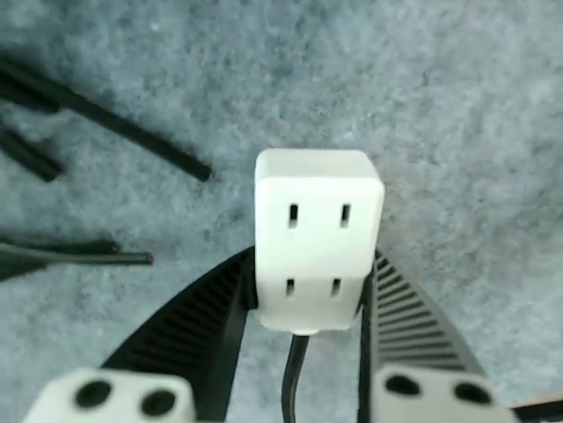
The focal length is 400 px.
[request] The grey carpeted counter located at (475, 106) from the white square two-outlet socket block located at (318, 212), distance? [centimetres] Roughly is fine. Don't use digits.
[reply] Five centimetres.
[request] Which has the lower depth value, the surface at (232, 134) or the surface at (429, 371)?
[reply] The surface at (429, 371).
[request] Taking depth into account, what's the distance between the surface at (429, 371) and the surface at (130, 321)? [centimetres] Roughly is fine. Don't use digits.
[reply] Ten centimetres.
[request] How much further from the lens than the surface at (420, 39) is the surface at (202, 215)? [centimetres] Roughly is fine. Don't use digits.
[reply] Two centimetres.
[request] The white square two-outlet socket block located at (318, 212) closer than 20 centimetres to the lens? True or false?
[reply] True.
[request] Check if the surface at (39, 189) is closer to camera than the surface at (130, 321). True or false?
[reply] True.
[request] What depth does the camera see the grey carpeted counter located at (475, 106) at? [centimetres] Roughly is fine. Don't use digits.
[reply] Ten centimetres.
